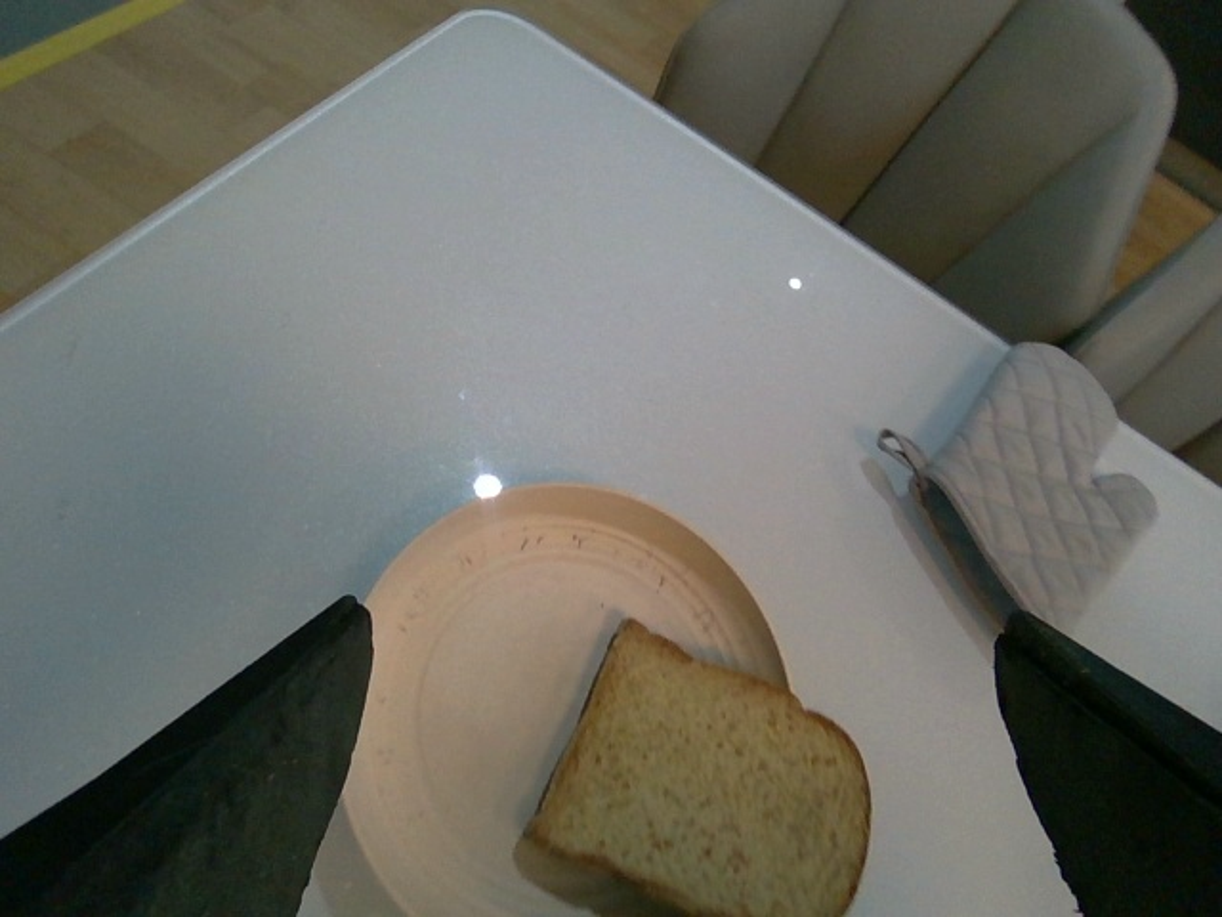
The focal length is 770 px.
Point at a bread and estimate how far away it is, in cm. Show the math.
Position in the image: (705, 786)
Opposite edges: (577, 730), (863, 861)
Apparent span = sqrt((863 - 577)^2 + (861 - 730)^2) = 315 px
True span ≈ 13.5 cm
Distance = focal length * true span / apparent span = 770 * 13.5 / 315 = 33.0 cm
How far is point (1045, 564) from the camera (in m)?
0.486
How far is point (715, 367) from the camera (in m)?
0.524
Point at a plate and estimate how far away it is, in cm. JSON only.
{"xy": [487, 629], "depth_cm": 37.2}
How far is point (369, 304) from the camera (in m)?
0.457
